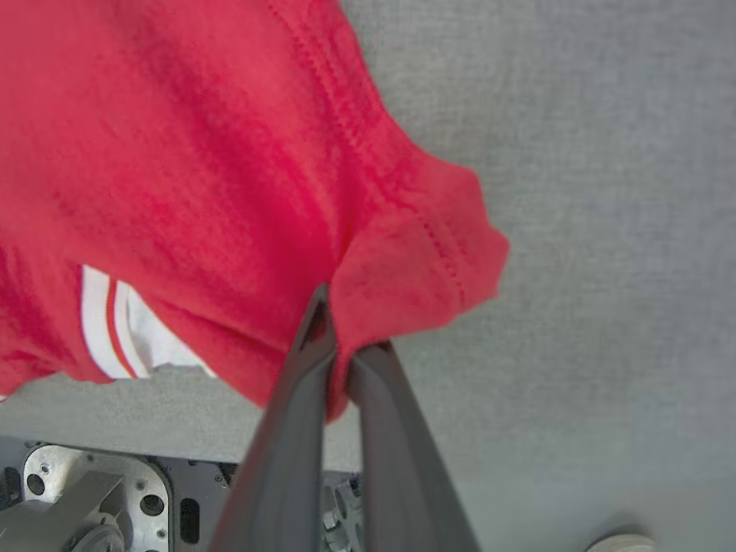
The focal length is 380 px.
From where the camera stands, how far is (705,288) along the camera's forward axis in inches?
5.37

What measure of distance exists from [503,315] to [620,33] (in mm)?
99

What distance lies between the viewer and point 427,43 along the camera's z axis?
4.65 inches

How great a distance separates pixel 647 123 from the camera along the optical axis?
12.5 cm

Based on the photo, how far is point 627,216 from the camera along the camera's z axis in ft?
0.43

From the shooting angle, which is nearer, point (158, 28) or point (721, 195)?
point (158, 28)

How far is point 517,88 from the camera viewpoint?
0.12 m

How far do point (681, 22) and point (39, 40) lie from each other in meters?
0.20

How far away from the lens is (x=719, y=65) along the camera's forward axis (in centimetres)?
12.4

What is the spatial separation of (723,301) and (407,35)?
0.472 feet

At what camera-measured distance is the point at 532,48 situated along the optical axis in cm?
12.0

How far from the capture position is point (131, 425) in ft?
0.52

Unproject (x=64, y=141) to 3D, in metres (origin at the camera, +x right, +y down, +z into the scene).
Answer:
(-0.095, -0.042, 0.107)

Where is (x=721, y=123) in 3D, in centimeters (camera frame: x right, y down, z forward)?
(11.7, -5.1, 12.7)

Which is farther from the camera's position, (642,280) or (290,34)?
(642,280)

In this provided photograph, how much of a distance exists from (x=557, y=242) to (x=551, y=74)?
0.177ft

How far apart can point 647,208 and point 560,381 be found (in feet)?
0.23

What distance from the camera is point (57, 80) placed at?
0.10 meters

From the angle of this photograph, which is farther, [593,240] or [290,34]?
[593,240]

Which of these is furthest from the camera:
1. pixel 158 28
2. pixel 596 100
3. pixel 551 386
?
pixel 551 386

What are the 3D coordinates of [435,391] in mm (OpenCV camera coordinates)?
(27, 46, 151)

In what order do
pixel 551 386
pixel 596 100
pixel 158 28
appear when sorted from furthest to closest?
pixel 551 386, pixel 596 100, pixel 158 28

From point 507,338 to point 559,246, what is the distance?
0.124 ft
